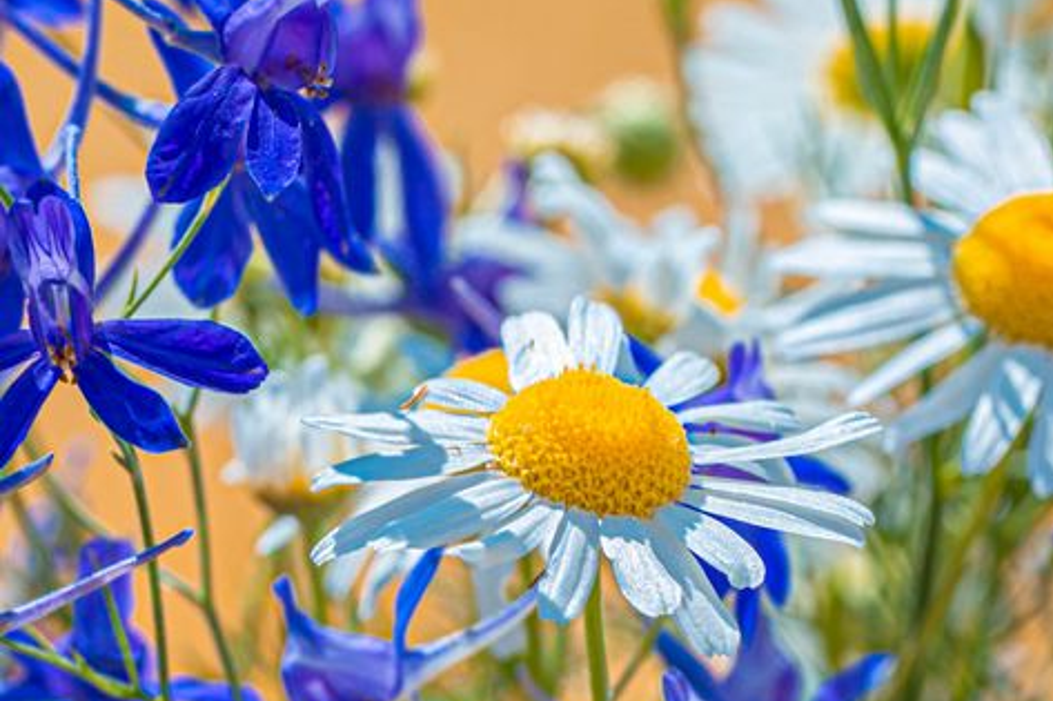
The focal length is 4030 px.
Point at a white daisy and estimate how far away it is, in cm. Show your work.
Location: (597, 475)
Edge pixels: (323, 419), (867, 512)
Size in the image = √((867 − 323)² + (512 − 419)²) = 552 px
Actual size ≈ 3.9 cm
Depth = focal length × actual size ÷ size in the image = 4030 × 3.9 ÷ 552 = 28.5 cm
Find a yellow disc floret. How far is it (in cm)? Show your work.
Location: (593, 443)
Edge pixels: (490, 421), (689, 470)
Size in the image = √((689 − 490)² + (470 − 421)²) = 205 px
Actual size ≈ 1.4 cm
Depth = focal length × actual size ÷ size in the image = 4030 × 1.4 ÷ 205 = 27.5 cm
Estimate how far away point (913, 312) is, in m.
0.333
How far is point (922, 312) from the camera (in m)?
0.333
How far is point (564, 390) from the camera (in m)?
0.286
